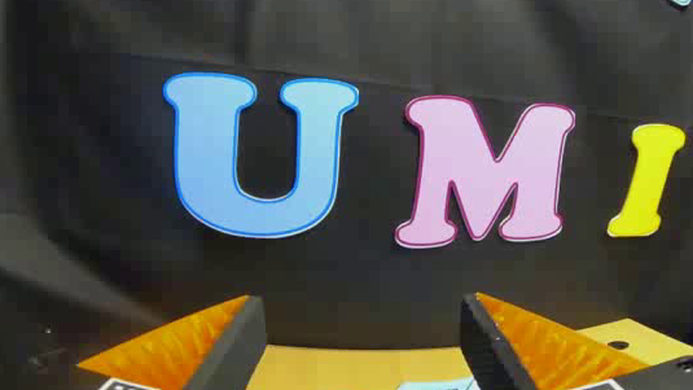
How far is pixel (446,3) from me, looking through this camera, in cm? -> 68.7
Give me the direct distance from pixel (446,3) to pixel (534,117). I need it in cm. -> 30.0
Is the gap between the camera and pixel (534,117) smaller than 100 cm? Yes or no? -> Yes
